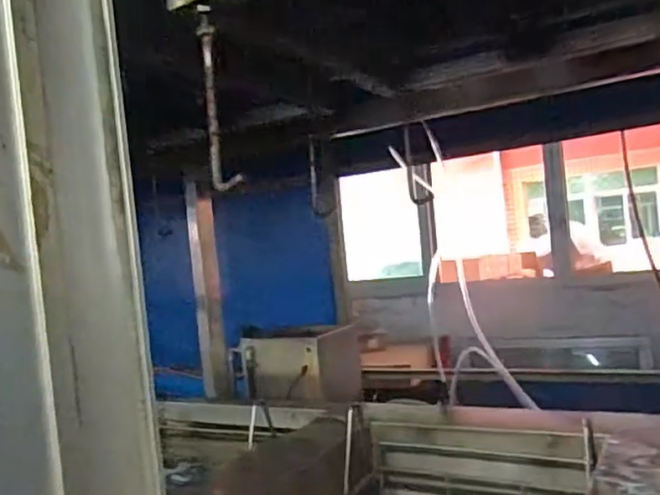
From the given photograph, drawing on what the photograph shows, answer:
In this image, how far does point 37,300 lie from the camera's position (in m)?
0.24

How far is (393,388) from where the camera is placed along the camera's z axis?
8.936 feet

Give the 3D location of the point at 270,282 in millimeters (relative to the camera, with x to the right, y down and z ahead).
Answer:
(-212, 124, 2256)

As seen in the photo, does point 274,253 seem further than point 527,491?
Yes

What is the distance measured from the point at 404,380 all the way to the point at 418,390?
3.11 inches

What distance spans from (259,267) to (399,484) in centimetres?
100.2

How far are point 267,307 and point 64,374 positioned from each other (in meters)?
2.01

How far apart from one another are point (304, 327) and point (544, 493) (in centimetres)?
110.2

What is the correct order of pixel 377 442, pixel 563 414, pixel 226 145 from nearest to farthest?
pixel 563 414
pixel 377 442
pixel 226 145

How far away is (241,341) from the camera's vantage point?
6.971 feet

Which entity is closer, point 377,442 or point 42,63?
point 42,63

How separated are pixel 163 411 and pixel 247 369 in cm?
32.4

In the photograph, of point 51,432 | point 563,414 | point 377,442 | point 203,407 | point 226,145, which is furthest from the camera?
point 226,145

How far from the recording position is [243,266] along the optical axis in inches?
87.37

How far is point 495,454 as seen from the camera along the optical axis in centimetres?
140.6

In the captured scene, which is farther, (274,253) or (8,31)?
(274,253)

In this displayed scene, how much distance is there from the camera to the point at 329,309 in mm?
2315

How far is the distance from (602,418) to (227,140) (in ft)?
4.70

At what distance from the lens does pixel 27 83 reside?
0.24 m

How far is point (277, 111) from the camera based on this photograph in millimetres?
2174

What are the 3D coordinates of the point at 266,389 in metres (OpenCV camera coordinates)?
(-0.213, 0.475, 2.115)

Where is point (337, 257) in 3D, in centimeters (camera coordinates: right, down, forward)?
(2.7, 3.5, 231.8)

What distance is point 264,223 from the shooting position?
2238mm
